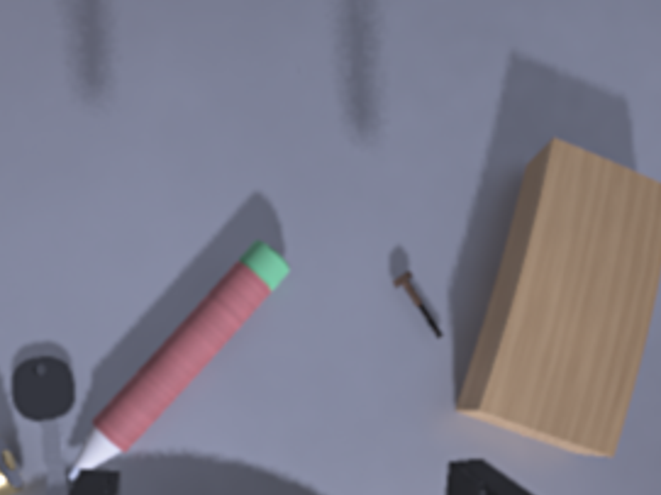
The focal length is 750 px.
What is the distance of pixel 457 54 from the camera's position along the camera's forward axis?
27.0cm

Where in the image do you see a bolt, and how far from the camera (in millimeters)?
(418,301), 244 millimeters

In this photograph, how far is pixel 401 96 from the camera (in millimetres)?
264

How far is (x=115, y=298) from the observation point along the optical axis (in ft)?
0.782

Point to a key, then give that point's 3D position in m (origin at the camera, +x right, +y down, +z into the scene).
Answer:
[47,410], at (-0.090, 0.054, 0.224)

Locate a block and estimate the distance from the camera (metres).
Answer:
(571, 301), 0.226 metres

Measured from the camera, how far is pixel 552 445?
0.244 m

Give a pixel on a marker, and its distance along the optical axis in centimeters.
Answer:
(184, 354), 22.2 centimeters
